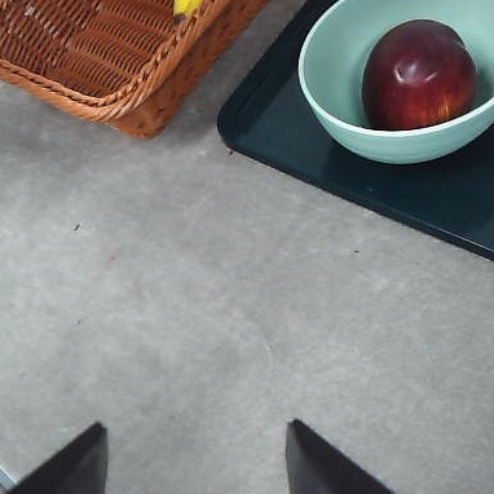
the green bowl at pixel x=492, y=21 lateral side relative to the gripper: right
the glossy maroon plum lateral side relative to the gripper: right
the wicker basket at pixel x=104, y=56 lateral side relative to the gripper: left
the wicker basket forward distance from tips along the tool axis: 415 mm
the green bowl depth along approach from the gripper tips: 251 mm
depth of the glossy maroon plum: 304 mm
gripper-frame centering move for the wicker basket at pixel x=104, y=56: left: 73 mm; up: 86 mm
